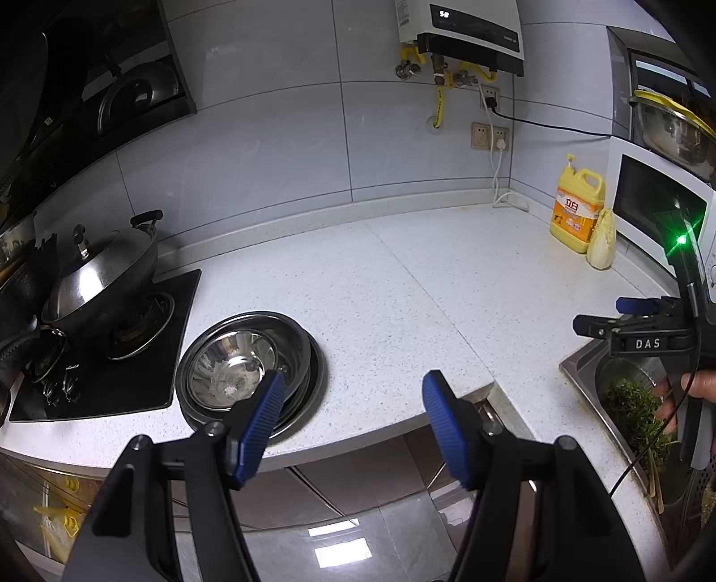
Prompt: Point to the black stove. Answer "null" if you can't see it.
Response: 134,372

